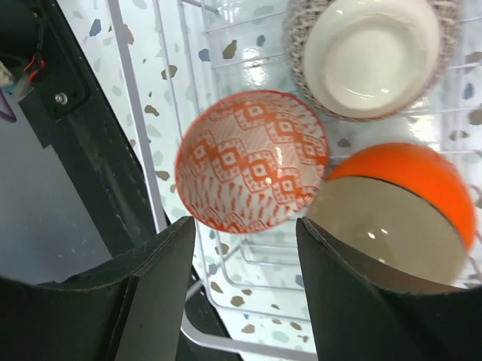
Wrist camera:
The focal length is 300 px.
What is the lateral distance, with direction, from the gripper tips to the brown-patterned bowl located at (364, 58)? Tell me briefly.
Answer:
0.065 metres to the right, approximately.
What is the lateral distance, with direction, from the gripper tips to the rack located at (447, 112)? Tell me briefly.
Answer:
0.161 metres to the right, approximately.
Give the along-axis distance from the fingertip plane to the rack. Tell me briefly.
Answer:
The rack is 0.113 metres ahead.
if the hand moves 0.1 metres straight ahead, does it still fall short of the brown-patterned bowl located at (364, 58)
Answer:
nope
